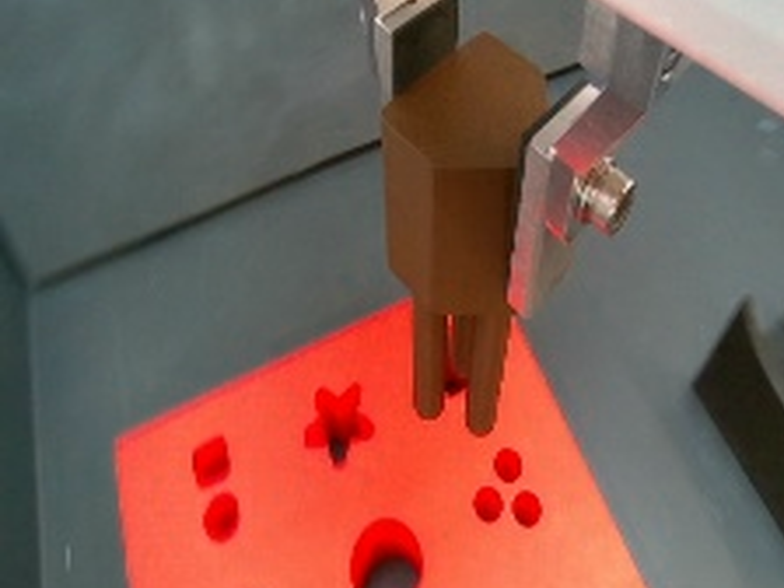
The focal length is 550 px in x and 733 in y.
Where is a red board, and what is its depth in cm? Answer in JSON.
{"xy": [239, 519], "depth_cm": 28.0}
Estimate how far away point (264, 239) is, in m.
0.42
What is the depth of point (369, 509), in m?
0.28
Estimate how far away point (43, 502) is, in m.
0.33
